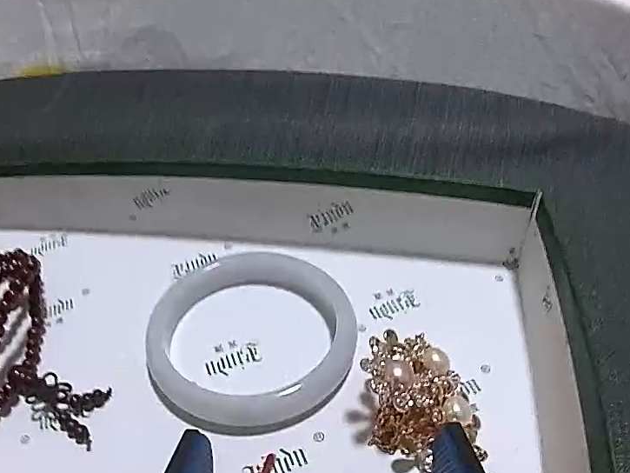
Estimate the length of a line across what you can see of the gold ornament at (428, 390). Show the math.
Physical size ≈ 2.7 cm
Opposite edges: (374, 417), (458, 376)
Size in the image = √((458 - 374)² + (417 - 376)²) = 93 px
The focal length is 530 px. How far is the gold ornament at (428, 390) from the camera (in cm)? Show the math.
Distance from the camera = focal length × physical size / size in the image = 530 × 2.7 / 93 = 15.4 cm
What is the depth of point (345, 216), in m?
0.194
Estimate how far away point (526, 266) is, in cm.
18.4
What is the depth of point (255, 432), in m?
0.152
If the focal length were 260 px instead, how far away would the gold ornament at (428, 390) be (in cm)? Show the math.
Distance from the camera = focal length × physical size / size in the image = 260 × 2.7 / 93 = 7.5 cm
